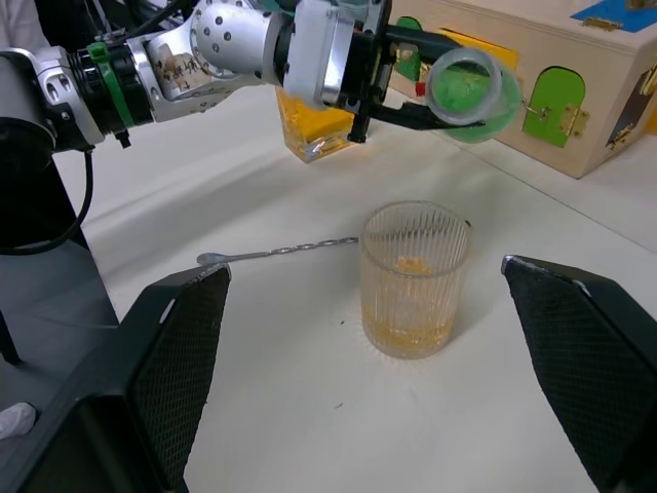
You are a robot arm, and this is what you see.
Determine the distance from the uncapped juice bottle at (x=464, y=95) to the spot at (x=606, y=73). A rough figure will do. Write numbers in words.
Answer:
twenty centimetres
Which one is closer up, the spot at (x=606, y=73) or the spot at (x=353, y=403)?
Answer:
the spot at (x=353, y=403)
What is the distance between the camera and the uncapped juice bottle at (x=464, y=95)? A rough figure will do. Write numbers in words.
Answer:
twenty-three centimetres
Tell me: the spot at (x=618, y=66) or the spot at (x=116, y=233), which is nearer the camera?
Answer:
the spot at (x=618, y=66)
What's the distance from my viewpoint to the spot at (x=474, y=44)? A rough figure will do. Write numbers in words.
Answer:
forty-three centimetres
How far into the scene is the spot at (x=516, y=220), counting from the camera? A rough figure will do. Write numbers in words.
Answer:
thirty-seven centimetres
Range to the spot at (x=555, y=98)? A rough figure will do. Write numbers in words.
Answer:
thirty-eight centimetres
